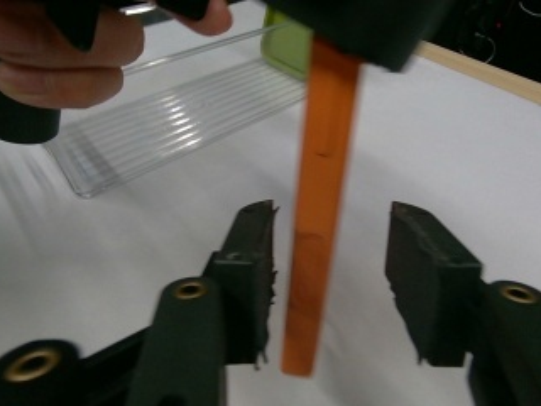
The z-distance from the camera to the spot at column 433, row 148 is 28.0 centimetres.
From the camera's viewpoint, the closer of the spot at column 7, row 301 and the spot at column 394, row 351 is the spot at column 394, row 351.
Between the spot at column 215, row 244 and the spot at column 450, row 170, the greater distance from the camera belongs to the spot at column 450, row 170.
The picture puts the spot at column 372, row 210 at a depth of 23.7 centimetres.
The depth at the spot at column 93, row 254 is 22.3 centimetres.
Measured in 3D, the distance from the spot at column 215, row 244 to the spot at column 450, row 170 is 17.6 centimetres.
